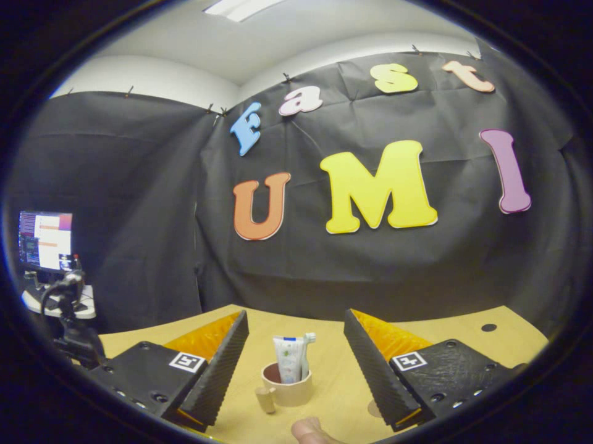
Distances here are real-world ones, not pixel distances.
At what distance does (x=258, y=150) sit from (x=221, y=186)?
8.31 inches

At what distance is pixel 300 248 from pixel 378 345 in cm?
45.5

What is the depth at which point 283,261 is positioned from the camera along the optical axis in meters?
0.566

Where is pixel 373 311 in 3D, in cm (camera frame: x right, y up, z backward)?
(21.4, -28.0, -46.7)

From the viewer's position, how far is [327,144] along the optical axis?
49.6 centimetres

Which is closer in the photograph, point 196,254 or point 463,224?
point 463,224

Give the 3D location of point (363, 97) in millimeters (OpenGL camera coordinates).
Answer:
(185, 397, -421)

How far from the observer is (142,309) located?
23.92 inches

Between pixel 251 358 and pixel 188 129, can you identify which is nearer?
pixel 251 358

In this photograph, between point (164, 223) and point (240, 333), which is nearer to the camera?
point (240, 333)

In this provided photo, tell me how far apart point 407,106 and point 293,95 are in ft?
1.207

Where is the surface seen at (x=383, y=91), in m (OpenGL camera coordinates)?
(0.239, 0.411, -0.388)

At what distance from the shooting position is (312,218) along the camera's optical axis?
51.9cm

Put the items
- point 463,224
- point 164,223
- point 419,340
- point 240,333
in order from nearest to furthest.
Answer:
1. point 419,340
2. point 240,333
3. point 463,224
4. point 164,223

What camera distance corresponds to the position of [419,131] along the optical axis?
0.363 metres

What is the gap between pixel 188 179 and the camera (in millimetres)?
760

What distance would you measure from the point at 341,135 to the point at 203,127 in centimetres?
67.9

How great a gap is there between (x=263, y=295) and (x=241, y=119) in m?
0.728

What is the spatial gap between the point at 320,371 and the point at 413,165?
56.4cm

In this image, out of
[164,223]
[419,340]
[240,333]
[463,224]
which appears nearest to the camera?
[419,340]

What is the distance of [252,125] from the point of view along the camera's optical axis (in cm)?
61.8

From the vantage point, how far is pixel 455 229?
1.150ft

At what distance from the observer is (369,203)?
45.3cm
